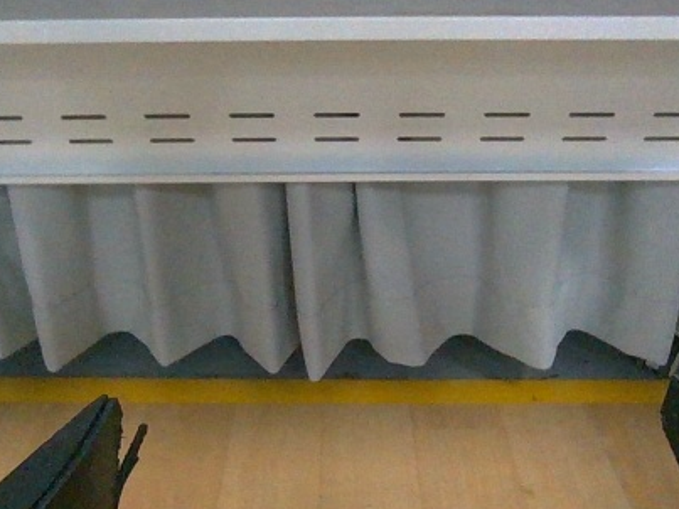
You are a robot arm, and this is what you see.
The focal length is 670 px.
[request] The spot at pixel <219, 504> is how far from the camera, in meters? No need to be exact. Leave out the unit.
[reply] 0.79
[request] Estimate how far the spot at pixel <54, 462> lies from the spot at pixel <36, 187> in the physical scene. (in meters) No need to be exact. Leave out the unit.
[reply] 0.78
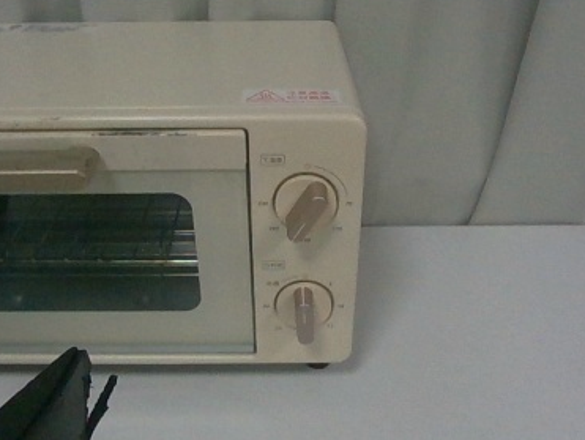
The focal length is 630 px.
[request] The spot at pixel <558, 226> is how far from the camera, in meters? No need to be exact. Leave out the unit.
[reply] 0.63
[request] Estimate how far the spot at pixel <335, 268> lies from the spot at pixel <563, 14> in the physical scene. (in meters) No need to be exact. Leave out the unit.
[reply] 0.28
